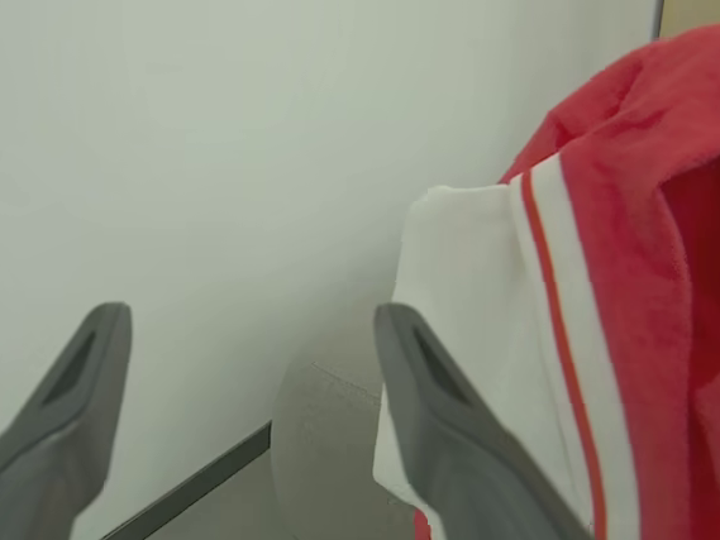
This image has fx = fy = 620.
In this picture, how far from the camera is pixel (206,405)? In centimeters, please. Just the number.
89.6

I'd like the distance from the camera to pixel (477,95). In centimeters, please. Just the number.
123.9

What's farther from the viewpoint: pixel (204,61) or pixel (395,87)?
pixel (395,87)

